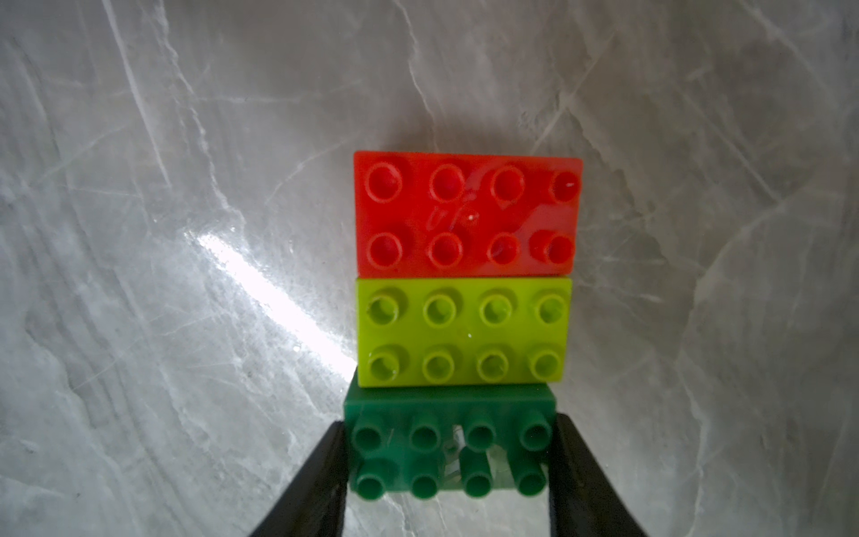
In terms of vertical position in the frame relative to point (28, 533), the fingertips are further up.
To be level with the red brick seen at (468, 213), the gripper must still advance 1.8 cm.
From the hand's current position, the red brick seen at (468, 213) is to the right.
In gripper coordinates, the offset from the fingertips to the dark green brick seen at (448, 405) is 0.6 cm to the right, 1.5 cm up and 0.0 cm back.
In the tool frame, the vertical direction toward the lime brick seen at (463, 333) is up.
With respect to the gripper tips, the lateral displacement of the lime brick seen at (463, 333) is 1.0 cm to the right.
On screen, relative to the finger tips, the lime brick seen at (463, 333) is higher.
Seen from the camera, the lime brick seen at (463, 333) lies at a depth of 8.8 cm.
